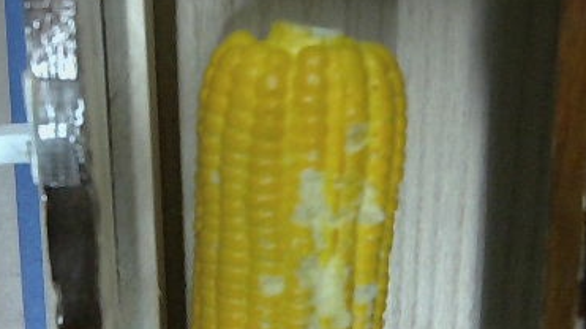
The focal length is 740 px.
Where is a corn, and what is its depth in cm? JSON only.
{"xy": [300, 127], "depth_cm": 14.8}
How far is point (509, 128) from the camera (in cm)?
19.7
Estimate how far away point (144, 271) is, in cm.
17.0
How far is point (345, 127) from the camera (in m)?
0.149
